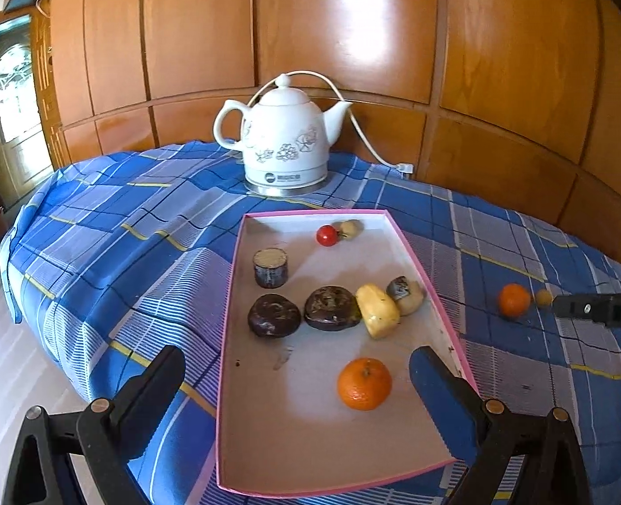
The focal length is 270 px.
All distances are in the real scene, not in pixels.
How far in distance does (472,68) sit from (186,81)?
668 millimetres

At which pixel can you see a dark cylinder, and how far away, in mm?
(271, 268), 258 mm

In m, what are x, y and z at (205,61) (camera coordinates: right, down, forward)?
(-0.251, -0.478, 0.515)

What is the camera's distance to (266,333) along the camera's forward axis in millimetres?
211

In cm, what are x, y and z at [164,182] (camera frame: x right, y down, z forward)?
(-29.4, -14.6, 48.6)

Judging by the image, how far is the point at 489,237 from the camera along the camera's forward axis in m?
0.382

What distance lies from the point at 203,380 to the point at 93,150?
1173 millimetres

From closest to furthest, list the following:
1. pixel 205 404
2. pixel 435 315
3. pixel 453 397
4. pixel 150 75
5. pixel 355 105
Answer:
pixel 453 397 → pixel 205 404 → pixel 435 315 → pixel 355 105 → pixel 150 75

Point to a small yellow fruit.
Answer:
(544, 298)

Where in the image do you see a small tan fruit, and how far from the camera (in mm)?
(350, 229), 330 mm

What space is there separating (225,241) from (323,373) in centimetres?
20.3

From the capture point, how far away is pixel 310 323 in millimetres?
229

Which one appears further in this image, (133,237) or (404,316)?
(133,237)

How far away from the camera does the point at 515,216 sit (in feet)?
1.449

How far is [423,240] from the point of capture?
356 millimetres

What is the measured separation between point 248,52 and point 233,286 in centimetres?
54.3

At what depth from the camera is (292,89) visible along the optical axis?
1.255ft

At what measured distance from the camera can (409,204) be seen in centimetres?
43.3

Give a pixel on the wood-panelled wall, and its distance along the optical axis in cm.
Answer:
(343, 47), 42.7 cm

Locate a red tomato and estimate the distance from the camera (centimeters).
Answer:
(326,236), 31.6 centimeters

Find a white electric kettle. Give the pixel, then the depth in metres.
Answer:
(283, 145), 0.387 metres

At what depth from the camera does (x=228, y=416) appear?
0.161 meters

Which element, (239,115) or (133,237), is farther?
(239,115)
